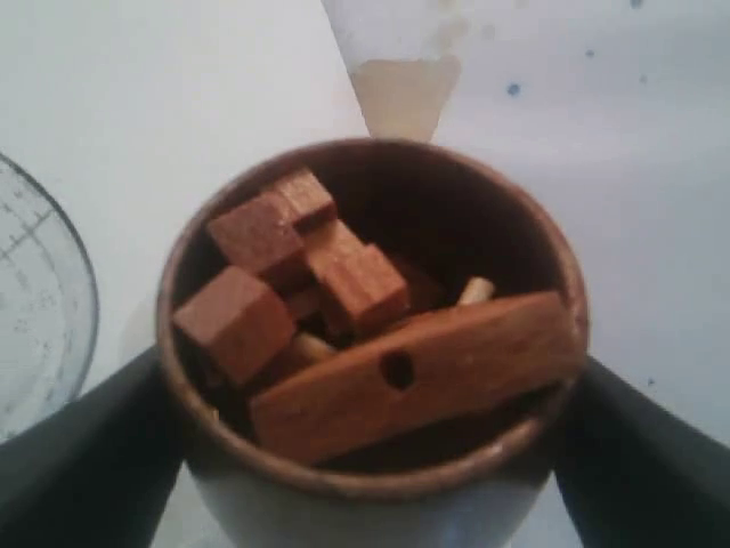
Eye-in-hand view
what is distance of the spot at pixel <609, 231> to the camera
Estimated at 42.9 cm.
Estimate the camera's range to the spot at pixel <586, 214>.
Looks like 43.7 cm.
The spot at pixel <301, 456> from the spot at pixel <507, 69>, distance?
Just about 43.9 cm.
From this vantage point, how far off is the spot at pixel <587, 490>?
Maybe 9.6 cm.
